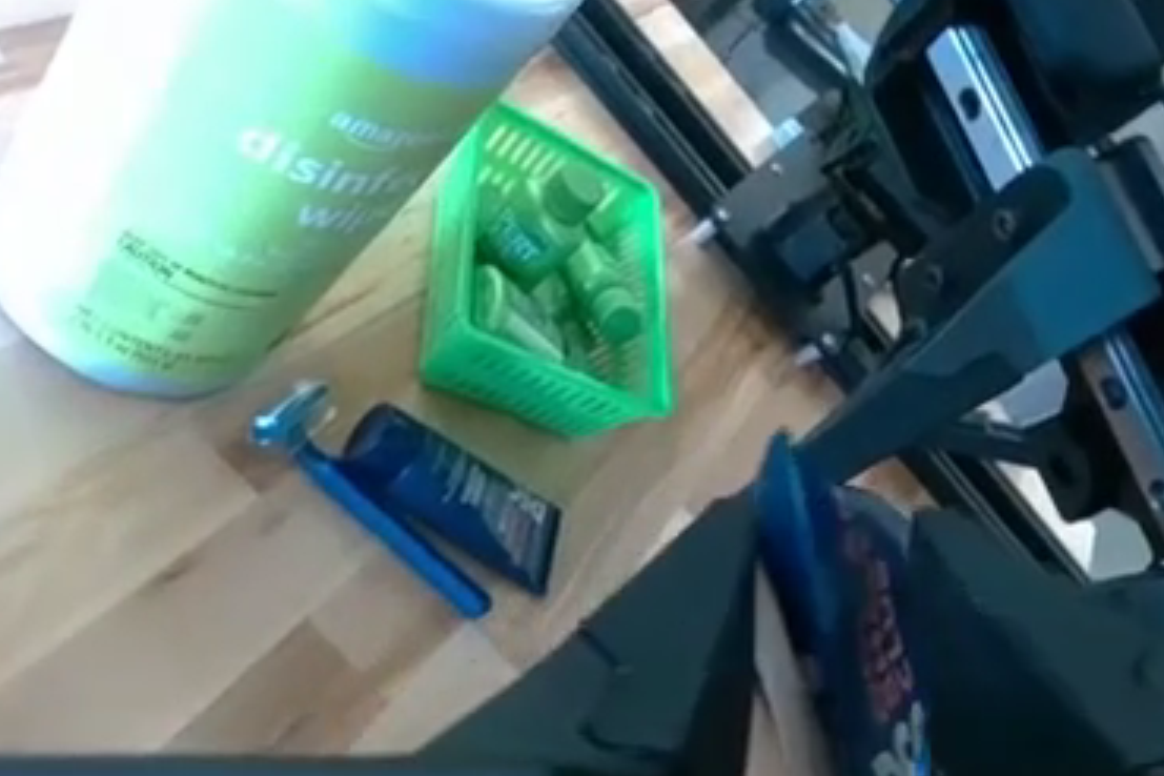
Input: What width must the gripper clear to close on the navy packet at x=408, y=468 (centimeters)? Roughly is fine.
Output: That'd be about 4 centimetres.
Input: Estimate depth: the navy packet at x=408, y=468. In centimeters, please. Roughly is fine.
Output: Roughly 41 centimetres.
